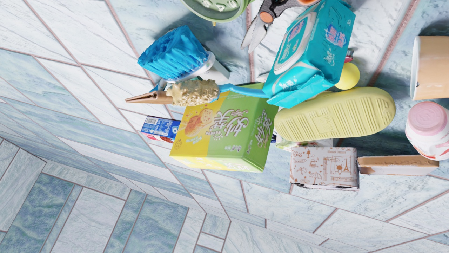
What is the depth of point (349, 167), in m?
0.626
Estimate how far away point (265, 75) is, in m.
0.511
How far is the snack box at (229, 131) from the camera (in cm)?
65.7
